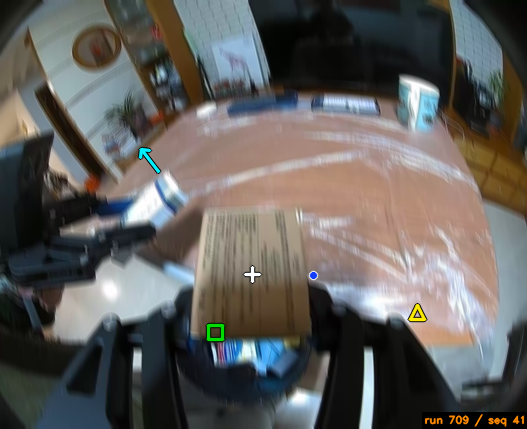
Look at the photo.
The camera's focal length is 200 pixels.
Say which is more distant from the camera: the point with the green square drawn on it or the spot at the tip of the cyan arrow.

the spot at the tip of the cyan arrow

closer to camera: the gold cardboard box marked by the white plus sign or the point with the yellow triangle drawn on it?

the gold cardboard box marked by the white plus sign

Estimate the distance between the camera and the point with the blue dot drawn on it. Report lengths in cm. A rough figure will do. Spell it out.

seventeen centimetres

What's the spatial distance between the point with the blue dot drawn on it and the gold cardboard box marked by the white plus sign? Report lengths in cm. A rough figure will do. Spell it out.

eleven centimetres

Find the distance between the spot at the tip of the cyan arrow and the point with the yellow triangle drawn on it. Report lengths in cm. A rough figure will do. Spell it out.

one hundred eighty-one centimetres

